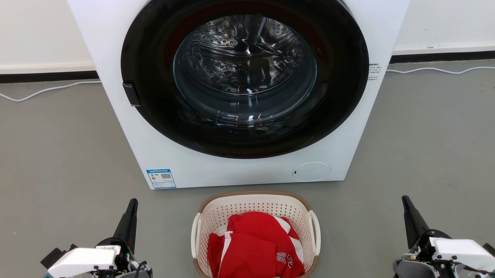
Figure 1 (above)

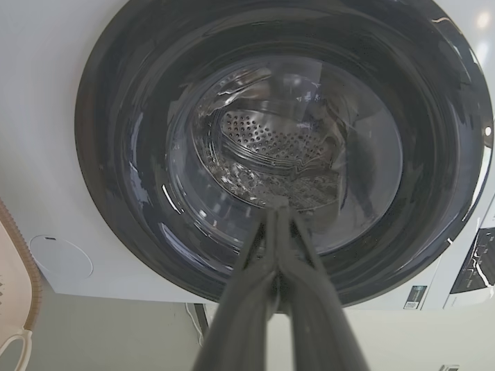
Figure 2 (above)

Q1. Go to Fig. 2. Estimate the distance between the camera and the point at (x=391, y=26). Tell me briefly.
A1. Looks like 28.9 centimeters.

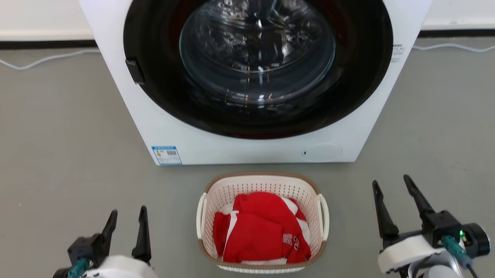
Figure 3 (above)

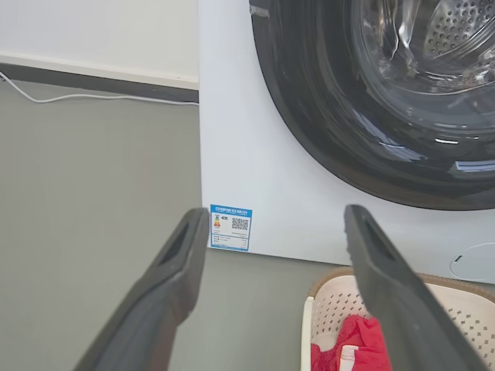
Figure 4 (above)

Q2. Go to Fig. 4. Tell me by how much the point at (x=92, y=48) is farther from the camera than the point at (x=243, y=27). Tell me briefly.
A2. My estimate is 74.5 centimeters.

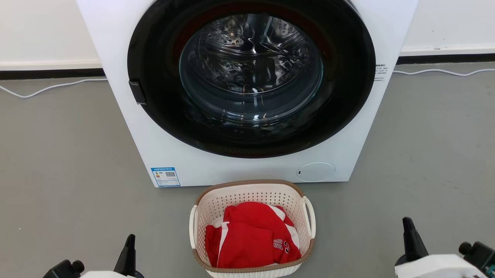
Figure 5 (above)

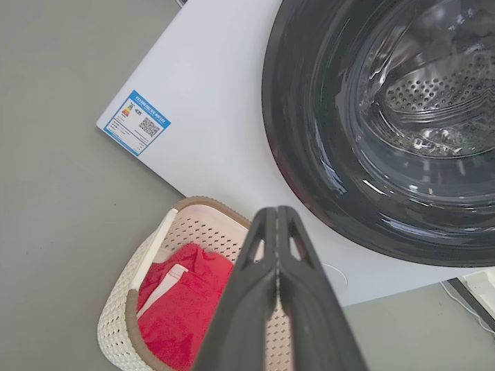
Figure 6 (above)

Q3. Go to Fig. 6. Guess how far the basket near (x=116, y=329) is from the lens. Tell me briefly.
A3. Around 38.0 centimeters.

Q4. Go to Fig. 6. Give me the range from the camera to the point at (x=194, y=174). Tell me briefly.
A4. Approximately 56.6 centimeters.

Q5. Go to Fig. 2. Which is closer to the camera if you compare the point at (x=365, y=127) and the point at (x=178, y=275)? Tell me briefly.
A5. The point at (x=365, y=127).

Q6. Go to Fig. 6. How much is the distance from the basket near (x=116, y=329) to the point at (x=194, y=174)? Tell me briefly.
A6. Best guess: 26.0 centimeters.

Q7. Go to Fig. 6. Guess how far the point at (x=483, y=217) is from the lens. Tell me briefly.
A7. That's 42.7 centimeters.

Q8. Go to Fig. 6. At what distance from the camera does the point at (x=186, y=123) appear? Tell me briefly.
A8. Roughly 49.9 centimeters.

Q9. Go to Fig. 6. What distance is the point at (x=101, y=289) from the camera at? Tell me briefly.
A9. 48.8 centimeters.

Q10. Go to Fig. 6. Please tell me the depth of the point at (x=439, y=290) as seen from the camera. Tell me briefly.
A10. About 117.1 centimeters from the camera.

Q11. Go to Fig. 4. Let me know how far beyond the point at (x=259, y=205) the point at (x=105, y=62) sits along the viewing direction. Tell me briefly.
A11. About 58.7 centimeters further away.

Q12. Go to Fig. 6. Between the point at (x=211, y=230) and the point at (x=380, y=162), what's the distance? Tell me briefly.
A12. Roughly 26.2 centimeters.

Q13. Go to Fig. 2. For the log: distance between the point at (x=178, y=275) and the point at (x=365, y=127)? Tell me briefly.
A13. Just about 33.5 centimeters.

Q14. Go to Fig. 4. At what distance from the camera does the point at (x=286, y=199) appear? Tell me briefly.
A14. Roughly 50.3 centimeters from the viewpoint.

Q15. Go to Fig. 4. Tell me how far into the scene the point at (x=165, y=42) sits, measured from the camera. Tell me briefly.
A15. Close to 102.9 centimeters.

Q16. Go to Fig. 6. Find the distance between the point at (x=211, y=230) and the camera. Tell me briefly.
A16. Somewhere near 51.1 centimeters.

